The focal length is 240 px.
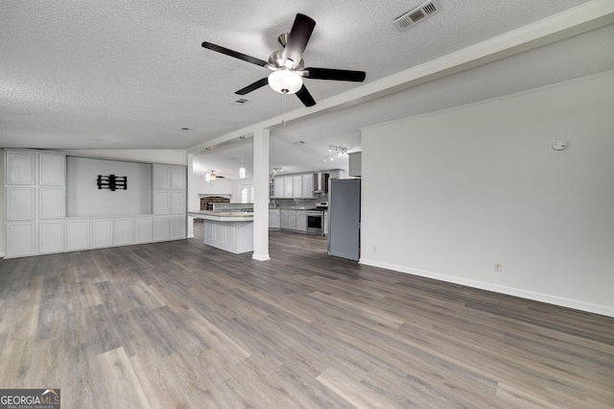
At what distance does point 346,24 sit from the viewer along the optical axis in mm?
1920

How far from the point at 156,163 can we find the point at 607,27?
8.30 m

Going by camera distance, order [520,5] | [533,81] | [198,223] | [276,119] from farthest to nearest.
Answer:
[198,223] → [276,119] → [533,81] → [520,5]

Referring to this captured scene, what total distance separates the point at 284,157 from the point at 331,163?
1619 millimetres

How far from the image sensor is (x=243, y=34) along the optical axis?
2.00 meters

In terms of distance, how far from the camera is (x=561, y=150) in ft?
9.37

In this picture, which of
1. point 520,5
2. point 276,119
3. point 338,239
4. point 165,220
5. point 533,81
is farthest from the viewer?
point 165,220

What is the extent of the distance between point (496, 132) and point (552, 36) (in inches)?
58.5

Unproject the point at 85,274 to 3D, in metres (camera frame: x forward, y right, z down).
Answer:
(3.93, -3.61, 1.14)

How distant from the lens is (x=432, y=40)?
2.14 meters

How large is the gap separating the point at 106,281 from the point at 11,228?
339 cm

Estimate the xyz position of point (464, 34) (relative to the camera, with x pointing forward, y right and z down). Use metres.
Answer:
(2.05, 1.35, -1.45)

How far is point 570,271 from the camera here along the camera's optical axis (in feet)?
9.20

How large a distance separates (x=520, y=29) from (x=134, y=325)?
4331mm

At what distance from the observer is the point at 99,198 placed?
6.29 m

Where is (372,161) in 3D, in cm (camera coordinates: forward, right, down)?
(447, 122, -79)

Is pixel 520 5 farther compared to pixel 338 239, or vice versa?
pixel 338 239

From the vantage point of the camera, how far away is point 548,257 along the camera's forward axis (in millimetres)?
2922

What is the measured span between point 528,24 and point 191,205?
26.3ft

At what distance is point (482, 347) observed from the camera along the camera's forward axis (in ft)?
6.65

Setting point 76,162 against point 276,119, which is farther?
point 76,162

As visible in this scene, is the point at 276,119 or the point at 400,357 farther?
the point at 276,119

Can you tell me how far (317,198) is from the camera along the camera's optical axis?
923 cm
